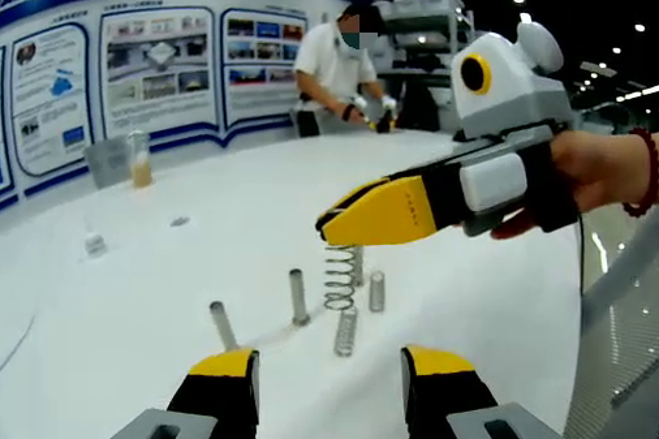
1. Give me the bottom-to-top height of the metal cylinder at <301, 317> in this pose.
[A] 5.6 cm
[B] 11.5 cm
A
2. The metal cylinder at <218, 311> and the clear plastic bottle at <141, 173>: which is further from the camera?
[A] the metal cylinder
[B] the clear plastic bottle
B
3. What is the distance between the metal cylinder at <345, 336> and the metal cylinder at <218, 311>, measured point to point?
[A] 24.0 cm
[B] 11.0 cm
B
